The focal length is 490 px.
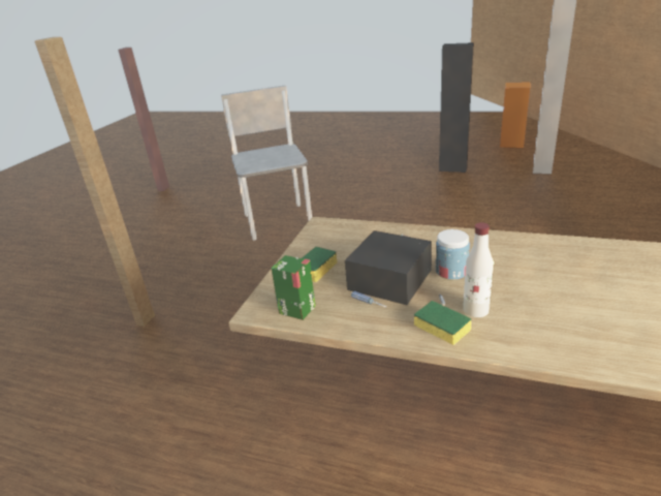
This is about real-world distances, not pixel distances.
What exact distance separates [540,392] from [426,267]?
0.955m

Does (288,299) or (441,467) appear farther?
(441,467)

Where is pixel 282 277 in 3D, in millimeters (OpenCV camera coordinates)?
(-115, 71, 1183)

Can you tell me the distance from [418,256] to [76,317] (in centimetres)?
210.1

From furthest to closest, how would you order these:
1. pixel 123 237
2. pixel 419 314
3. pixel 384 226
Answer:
pixel 123 237, pixel 384 226, pixel 419 314

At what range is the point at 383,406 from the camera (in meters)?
1.911

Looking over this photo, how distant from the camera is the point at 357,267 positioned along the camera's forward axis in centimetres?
126.1

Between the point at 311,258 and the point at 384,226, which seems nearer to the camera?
the point at 311,258

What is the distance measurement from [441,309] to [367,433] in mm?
852

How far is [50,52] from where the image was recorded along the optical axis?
1845 millimetres

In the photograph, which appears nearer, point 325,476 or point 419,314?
point 419,314

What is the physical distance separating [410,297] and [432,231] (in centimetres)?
37.4

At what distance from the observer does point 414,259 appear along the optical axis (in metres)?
1.244

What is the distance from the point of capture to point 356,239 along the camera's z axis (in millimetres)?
1559

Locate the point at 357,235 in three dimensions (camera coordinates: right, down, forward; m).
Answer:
(0.088, -0.042, 1.582)

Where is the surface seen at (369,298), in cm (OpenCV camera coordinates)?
(9.9, 12.8, 125.5)

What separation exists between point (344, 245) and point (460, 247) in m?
0.392

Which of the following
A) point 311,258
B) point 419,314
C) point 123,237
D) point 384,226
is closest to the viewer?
point 419,314

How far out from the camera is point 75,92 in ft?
6.466

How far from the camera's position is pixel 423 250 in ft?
4.198

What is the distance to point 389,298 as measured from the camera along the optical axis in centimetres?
125.7

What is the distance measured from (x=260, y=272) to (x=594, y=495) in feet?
6.234

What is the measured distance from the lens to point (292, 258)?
3.982 ft
